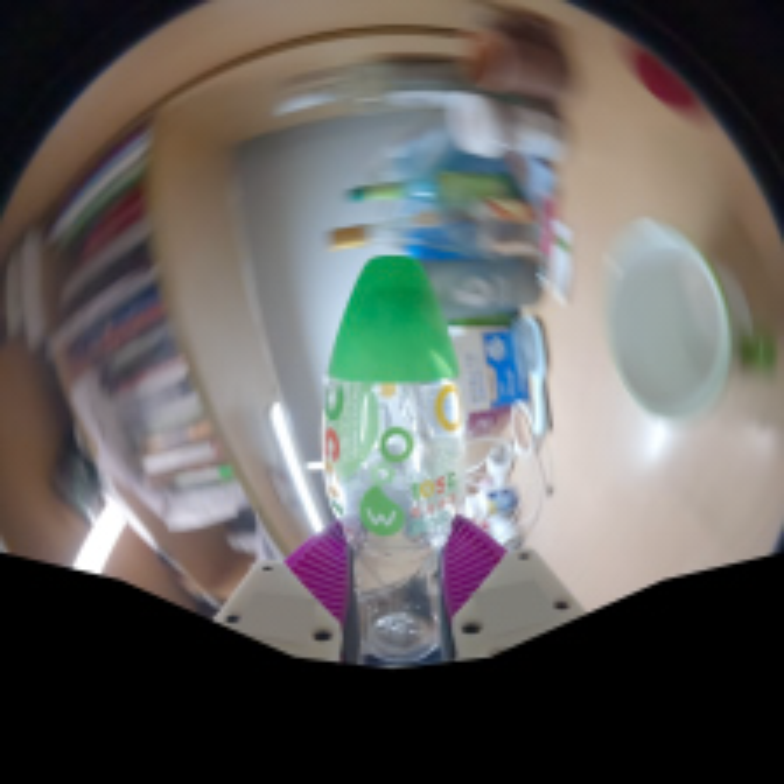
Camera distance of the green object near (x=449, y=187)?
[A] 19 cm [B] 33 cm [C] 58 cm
B
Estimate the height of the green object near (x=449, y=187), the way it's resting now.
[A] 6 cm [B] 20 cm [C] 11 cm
B
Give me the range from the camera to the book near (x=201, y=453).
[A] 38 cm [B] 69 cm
A
